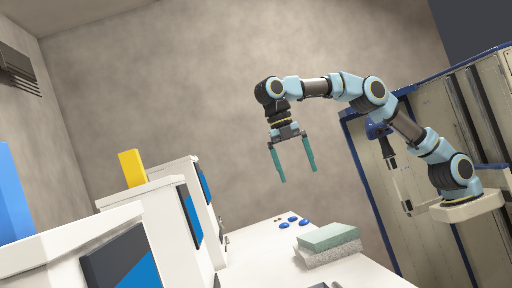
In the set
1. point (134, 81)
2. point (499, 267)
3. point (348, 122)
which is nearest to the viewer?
point (499, 267)

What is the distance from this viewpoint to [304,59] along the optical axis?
14.465 ft

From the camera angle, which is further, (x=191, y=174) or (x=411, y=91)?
(x=191, y=174)

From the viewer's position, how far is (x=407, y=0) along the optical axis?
177.21 inches

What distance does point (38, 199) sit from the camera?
312.3 cm

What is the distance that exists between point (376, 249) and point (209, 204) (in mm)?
2033

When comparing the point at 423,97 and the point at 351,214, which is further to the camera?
the point at 351,214

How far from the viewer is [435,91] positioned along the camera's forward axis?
1.909m

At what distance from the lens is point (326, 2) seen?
14.604 feet

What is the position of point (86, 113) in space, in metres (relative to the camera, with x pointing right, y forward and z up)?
(-1.477, 4.259, 0.266)

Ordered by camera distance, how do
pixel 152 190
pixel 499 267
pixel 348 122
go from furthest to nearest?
pixel 348 122
pixel 499 267
pixel 152 190

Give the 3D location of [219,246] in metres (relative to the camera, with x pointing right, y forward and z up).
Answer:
(-0.193, 2.580, -0.541)

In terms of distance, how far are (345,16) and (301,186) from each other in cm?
159.8

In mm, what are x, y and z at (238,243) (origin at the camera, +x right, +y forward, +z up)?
(-116, 3252, -662)

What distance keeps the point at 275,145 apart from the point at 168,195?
2941 mm

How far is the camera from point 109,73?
4.291 metres

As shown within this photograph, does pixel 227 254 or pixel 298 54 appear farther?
pixel 298 54

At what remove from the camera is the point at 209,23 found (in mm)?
4372

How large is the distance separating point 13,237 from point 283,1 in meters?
4.120

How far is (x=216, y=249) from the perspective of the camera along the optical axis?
2.578m

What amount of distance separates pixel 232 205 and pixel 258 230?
79.7 cm

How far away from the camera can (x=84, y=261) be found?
47.2cm

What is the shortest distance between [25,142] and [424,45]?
3.435 metres
